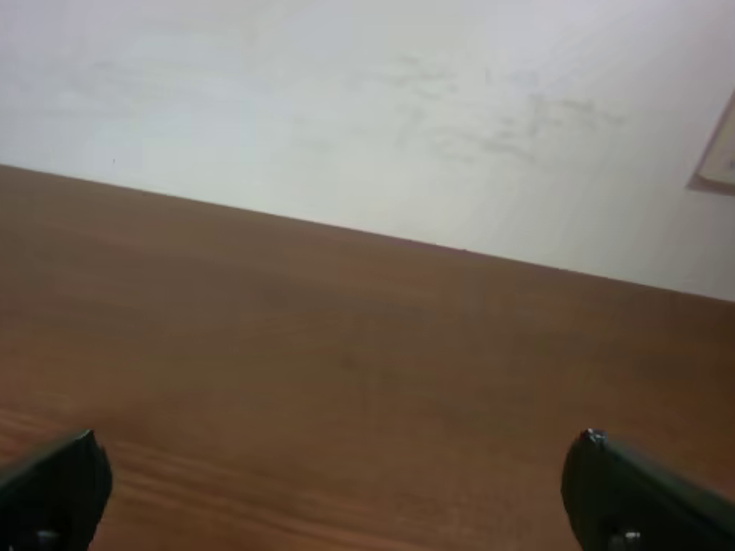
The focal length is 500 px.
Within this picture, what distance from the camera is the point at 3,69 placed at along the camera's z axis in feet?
1.861

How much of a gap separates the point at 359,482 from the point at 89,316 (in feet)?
0.837

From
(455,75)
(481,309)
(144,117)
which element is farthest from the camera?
(144,117)

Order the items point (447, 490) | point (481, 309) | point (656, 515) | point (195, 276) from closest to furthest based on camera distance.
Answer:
point (656, 515) < point (447, 490) < point (195, 276) < point (481, 309)

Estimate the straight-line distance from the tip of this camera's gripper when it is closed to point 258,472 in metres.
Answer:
0.223

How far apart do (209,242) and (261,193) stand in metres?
0.116

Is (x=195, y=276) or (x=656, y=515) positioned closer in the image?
(x=656, y=515)

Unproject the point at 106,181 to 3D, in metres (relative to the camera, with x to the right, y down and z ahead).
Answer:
(-0.342, -0.123, 0.626)

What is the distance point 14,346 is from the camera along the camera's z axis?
342mm

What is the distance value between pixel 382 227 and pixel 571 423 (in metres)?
0.330

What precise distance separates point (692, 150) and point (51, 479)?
66.1 cm

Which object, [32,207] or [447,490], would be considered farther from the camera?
[32,207]

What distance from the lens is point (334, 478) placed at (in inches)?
11.80

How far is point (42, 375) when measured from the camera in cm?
32.4

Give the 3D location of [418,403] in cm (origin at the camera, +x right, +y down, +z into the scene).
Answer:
(3.7, 9.5, 37.3)

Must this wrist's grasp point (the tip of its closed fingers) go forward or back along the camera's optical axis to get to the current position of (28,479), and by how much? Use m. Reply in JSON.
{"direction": "back", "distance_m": 0.025}

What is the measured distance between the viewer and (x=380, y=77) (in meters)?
0.550

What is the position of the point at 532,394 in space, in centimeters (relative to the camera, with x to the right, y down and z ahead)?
(13.1, 9.5, 40.8)

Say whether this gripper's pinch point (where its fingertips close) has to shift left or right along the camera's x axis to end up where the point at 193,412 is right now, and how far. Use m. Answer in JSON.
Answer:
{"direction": "left", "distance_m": 0.109}

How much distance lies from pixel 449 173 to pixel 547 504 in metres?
0.384

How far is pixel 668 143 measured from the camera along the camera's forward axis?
22.22 inches

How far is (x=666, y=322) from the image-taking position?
1.845 feet

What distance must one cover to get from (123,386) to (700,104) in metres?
0.617

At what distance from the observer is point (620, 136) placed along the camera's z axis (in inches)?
22.23

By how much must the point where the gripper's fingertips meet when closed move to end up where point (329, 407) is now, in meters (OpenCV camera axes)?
(-0.020, 0.059, 0.256)

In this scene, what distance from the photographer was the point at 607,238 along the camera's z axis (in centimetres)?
61.9

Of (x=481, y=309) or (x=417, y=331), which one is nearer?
(x=417, y=331)
